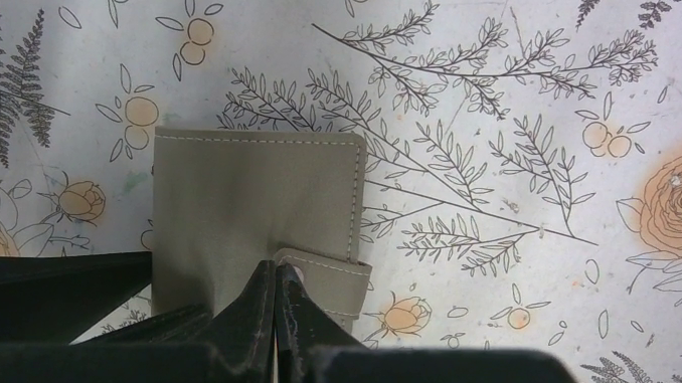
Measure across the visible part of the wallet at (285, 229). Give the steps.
Actual size ~ 7.5 cm
Opposite edges: (154, 224), (358, 232)
Size in pixels = sqrt((358 - 154)**2 + (232 - 224)**2) = 204 px
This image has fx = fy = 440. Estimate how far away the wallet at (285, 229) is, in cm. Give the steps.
Depth = focal length * actual size / size in pixels = 440 * 7.5 / 204 = 16.2 cm
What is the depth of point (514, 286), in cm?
17.5
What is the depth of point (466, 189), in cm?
16.6
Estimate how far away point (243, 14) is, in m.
0.153
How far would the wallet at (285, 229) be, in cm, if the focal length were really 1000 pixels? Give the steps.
Depth = focal length * actual size / size in pixels = 1000 * 7.5 / 204 = 36.8 cm
